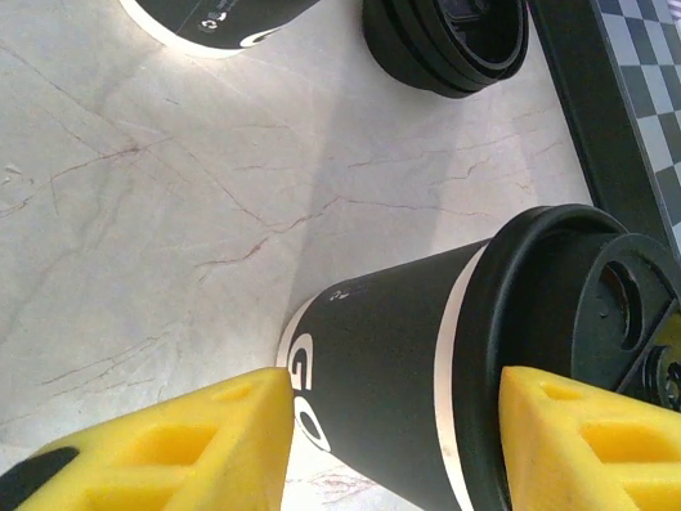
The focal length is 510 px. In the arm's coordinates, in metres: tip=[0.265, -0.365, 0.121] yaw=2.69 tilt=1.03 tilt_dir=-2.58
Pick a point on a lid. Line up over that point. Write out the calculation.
Lid: at (592, 318)
Where the gripper would land: (189, 395)
Offset right in the image ≈ 0.028 m
Offset up in the image ≈ 0.014 m
Image right, in the arm's axes = (cos(yaw), sin(yaw)) = (cos(2.69), sin(2.69)) = (-0.900, 0.436)
Image up, in the arm's axes = (-sin(yaw), cos(yaw)) = (-0.436, -0.900)
Move = offset right * image right + offset up * image up = 0.028 * (-0.900, 0.436) + 0.014 * (-0.436, -0.900) = (-0.031, 0.000) m
Goal = tip + move = (0.265, -0.365) + (-0.031, 0.000) = (0.234, -0.365) m
Distance to move = sqrt((-0.031)^2 + 0.000^2) = 0.031 m
Lined up before the move (within 0.02 m)? 0.031 >= 0.02, so no
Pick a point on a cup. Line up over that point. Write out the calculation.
Cup: at (399, 362)
Where the gripper would land: (189, 395)
Offset right in the image ≈ 0.013 m
Offset up in the image ≈ 0.007 m
Image right, in the arm's axes = (cos(yaw), sin(yaw)) = (cos(2.69), sin(2.69)) = (-0.900, 0.436)
Image up, in the arm's axes = (-sin(yaw), cos(yaw)) = (-0.436, -0.900)
Move = offset right * image right + offset up * image up = 0.013 * (-0.900, 0.436) + 0.007 * (-0.436, -0.900) = (-0.015, -0.001) m
Goal = tip + move = (0.265, -0.365) + (-0.015, -0.001) = (0.250, -0.366) m
Distance to move = sqrt((-0.015)^2 + (-0.001)^2) = 0.015 m
Lined up before the move (within 0.02 m)? 0.015 < 0.02, so yes
